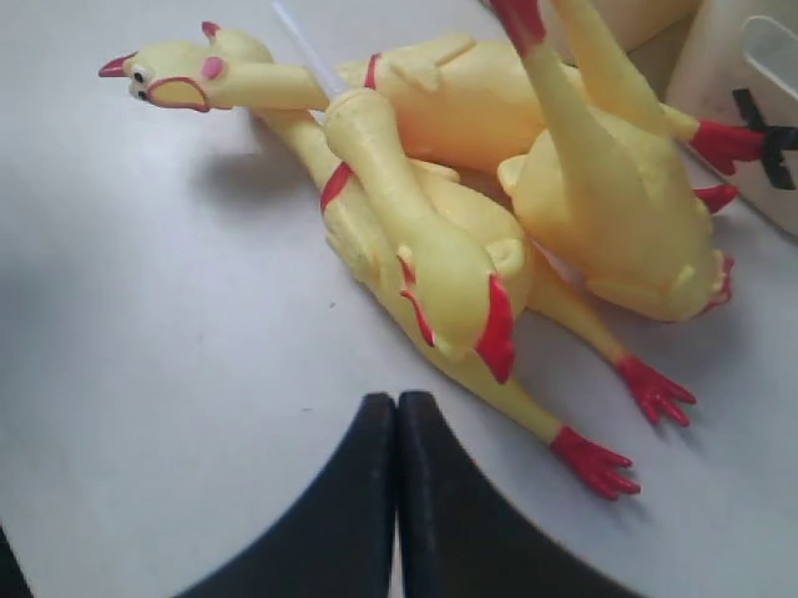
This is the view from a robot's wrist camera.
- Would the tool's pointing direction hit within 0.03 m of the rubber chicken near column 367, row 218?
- yes
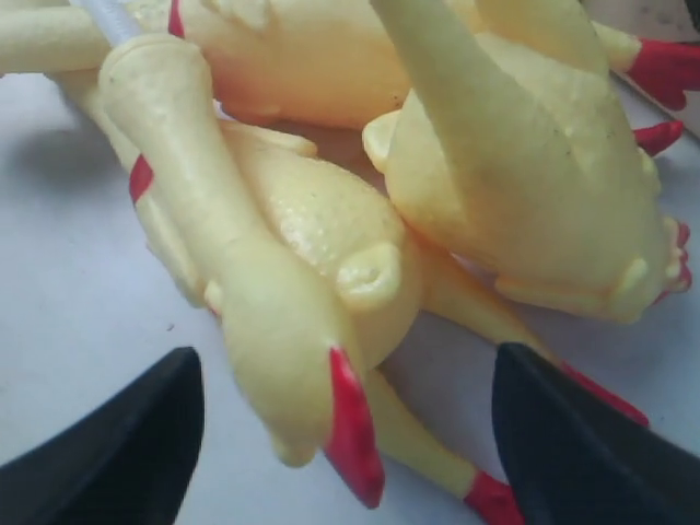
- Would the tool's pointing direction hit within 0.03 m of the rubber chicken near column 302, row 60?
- no
